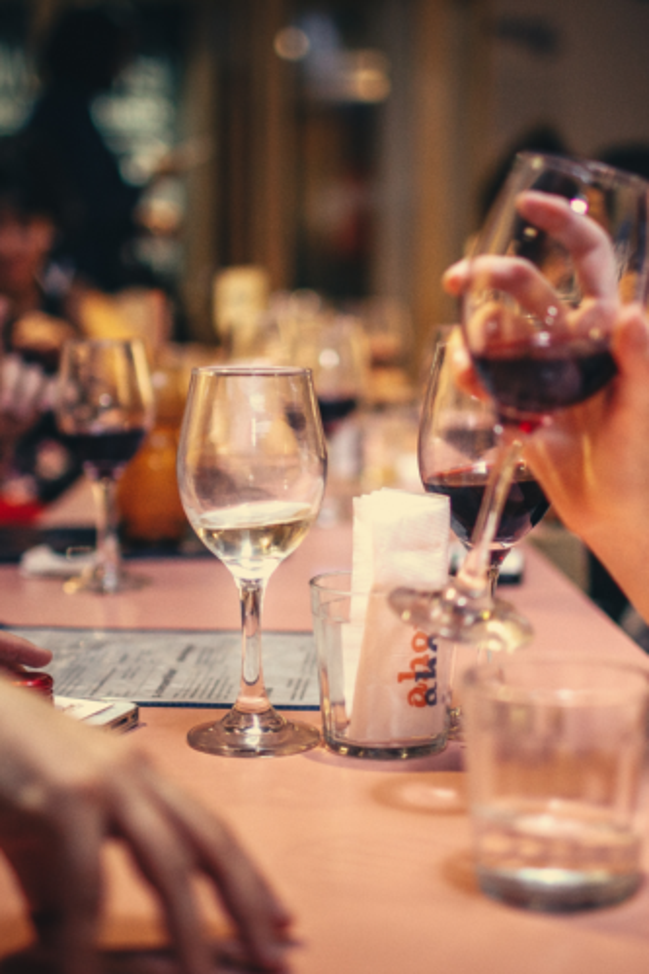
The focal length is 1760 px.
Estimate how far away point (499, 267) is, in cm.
75.8
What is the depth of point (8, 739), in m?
0.598
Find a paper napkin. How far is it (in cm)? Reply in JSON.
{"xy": [377, 628], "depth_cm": 79.2}
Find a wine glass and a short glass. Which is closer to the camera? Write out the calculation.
Wine glass: at (468, 470), depth ≈ 90.1 cm
Short glass: at (556, 778), depth ≈ 64.6 cm
Compare the depths: 64.6 < 90.1
Closer: short glass
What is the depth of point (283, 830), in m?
0.719
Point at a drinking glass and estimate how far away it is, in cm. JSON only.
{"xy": [252, 519], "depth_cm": 82.1}
